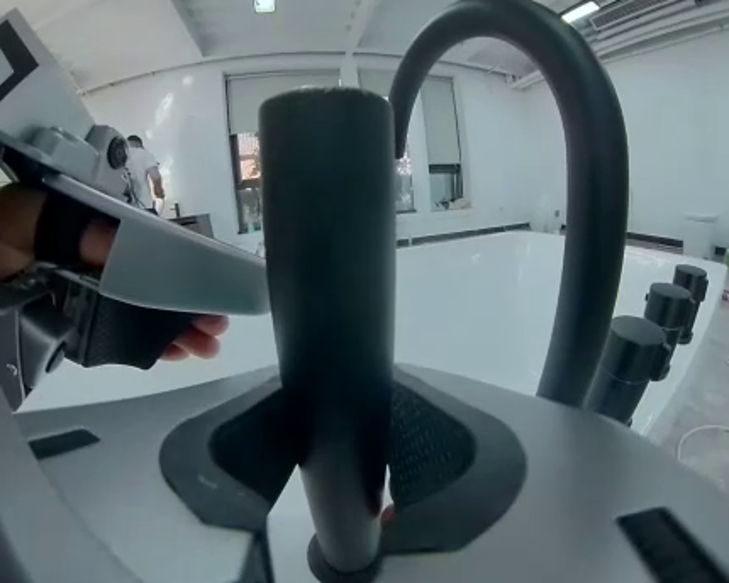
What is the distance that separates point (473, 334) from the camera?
2.916 ft

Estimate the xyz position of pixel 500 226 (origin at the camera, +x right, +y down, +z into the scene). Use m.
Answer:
(2.278, -1.008, 3.889)

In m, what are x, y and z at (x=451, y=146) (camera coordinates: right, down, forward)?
(1.389, -2.171, 3.419)

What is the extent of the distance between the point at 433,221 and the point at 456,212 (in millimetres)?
425

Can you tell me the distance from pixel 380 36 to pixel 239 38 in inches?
68.08

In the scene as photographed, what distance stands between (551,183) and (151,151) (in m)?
5.79

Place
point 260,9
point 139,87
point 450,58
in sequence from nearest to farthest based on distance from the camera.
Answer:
point 260,9 → point 139,87 → point 450,58

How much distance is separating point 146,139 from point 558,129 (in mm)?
5838

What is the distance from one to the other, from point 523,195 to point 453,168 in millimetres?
1387

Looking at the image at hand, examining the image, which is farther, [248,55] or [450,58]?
[450,58]

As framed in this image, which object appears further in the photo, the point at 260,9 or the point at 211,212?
the point at 211,212

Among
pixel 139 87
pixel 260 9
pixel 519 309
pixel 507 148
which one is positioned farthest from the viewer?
pixel 507 148

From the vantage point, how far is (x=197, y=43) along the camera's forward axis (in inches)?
62.44

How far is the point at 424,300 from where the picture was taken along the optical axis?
0.84m

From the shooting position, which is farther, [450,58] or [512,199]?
[512,199]

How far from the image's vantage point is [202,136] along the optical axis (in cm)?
234.6

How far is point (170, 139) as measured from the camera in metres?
2.23

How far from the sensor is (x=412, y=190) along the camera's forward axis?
348.3 cm

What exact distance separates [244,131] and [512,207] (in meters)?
4.26

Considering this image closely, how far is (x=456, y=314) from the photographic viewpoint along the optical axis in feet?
2.86

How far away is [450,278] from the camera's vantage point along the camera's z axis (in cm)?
84.9

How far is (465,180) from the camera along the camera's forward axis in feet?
11.81

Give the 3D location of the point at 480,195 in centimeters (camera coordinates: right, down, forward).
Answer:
(184.4, -143.5, 363.0)
